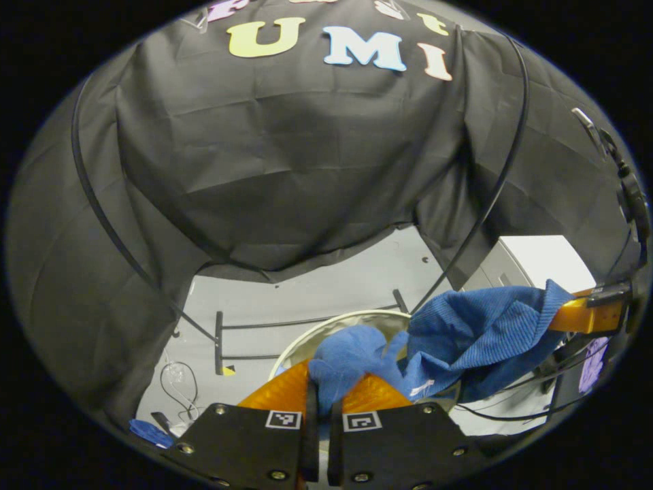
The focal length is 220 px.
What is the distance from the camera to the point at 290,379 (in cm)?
10.8

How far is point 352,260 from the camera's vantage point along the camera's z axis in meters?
1.136

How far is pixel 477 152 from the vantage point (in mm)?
820

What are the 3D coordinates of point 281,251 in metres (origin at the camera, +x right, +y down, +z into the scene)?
(-0.212, 0.035, 1.018)

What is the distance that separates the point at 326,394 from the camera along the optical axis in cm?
9.2

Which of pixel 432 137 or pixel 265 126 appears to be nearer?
pixel 265 126

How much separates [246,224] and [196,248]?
322 millimetres

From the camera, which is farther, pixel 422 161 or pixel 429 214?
pixel 429 214

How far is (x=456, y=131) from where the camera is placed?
2.717 ft

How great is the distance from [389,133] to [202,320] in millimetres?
1324

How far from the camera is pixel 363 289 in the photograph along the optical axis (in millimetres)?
1024

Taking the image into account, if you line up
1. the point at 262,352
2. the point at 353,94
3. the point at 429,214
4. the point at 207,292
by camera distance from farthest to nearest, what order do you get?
the point at 429,214, the point at 207,292, the point at 262,352, the point at 353,94

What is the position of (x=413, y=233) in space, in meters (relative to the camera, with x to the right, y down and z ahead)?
(0.542, -0.081, 1.268)

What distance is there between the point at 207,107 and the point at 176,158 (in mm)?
254

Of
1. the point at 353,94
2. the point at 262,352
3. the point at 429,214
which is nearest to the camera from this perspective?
the point at 353,94

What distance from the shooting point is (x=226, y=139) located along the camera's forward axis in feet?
2.142

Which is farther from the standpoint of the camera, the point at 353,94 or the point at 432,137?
the point at 432,137

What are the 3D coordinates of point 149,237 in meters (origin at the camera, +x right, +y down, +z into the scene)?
(-0.818, -0.047, 0.757)

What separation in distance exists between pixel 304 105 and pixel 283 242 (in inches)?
27.12

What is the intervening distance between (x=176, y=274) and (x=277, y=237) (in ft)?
2.009

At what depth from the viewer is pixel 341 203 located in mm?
960

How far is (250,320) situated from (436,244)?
1.147 m

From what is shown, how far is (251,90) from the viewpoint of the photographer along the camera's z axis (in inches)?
21.93
